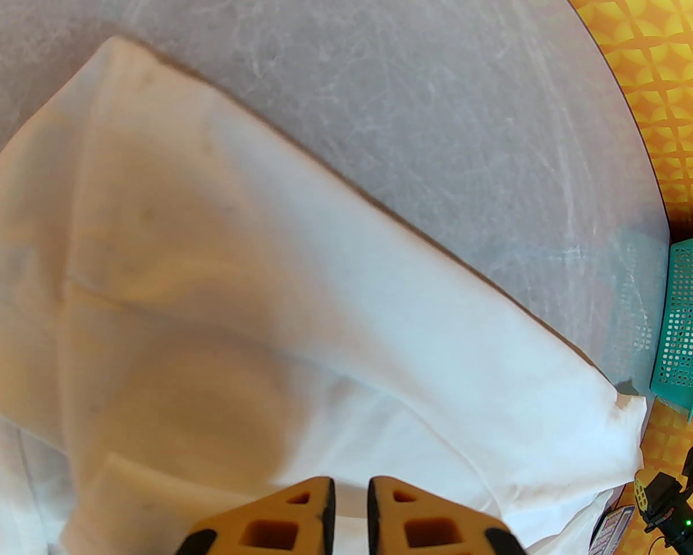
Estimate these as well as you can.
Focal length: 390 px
Out of point [603, 319] and point [435, 360], which one is the farther away?
Answer: point [603, 319]
does the camera sit more than 6.5 centimeters from point [447, 367]
Answer: yes
what depth is point [165, 209] at
Report lengths in centimeters. No need to be exact.
Answer: 9 centimeters
Depth estimate for point [198, 7], please. Report lengths in centimeters. No need to be exact.
Answer: 9 centimeters
